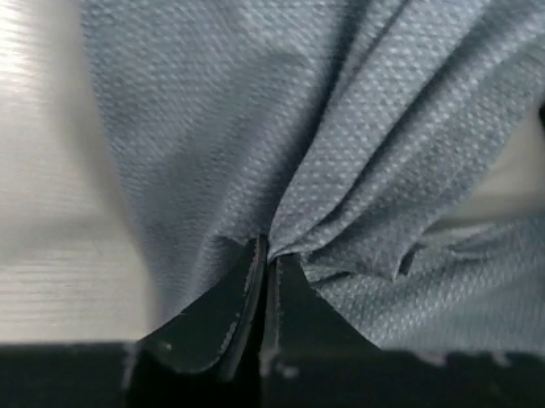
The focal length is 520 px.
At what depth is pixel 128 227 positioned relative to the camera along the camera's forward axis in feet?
0.696

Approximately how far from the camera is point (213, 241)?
0.181m

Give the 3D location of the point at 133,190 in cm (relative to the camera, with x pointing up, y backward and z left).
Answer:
(0.5, -19.5, 5.2)

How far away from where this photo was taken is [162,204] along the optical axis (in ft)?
0.638

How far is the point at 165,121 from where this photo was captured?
0.595ft

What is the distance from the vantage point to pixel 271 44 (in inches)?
6.55

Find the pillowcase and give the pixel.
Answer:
[374,63]

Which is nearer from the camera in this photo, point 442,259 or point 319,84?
point 319,84

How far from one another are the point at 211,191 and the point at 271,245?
0.175ft

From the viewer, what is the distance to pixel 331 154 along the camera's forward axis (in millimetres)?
155

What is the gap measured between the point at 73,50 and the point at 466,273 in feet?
0.611

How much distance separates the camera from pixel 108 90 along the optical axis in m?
0.178

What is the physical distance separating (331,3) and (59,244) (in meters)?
0.133

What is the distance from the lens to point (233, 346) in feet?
0.247

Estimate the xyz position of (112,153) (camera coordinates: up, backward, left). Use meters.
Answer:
(0.019, -0.189, 0.058)

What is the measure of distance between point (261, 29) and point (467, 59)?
72 millimetres
